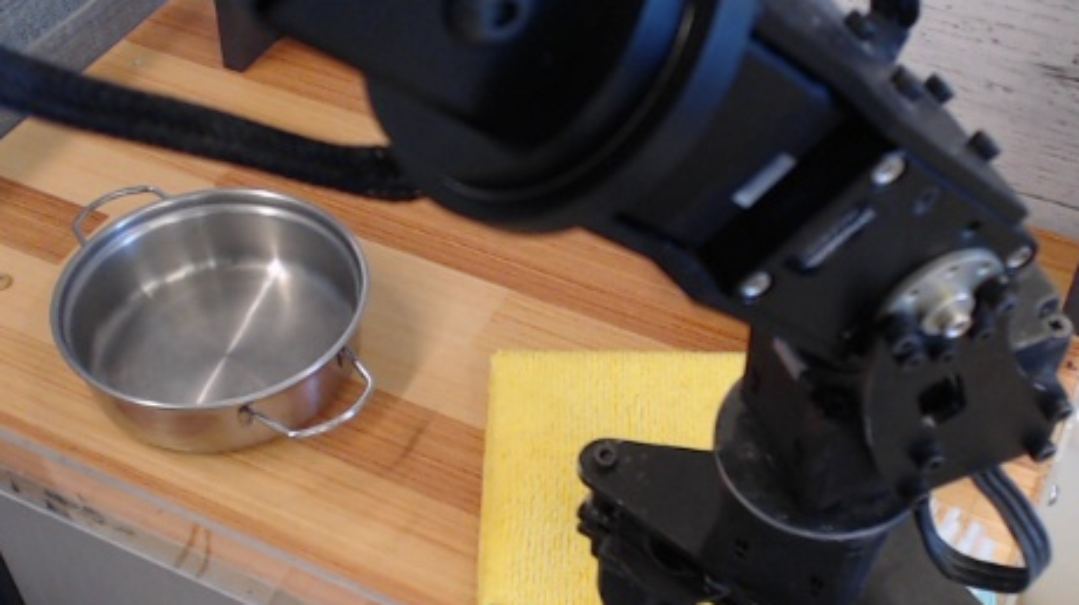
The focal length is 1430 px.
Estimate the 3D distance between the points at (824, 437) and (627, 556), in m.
0.092
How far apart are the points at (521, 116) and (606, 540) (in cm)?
19.6
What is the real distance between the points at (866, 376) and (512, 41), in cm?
10.9
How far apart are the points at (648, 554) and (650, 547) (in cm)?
0.2
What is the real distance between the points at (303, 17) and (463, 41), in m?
0.017
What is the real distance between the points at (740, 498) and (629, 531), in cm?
6.4
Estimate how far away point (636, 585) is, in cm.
31.1
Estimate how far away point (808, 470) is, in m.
0.242
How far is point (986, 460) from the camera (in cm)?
24.0
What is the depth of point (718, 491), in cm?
30.5
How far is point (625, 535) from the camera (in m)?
0.315
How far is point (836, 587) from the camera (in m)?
0.272
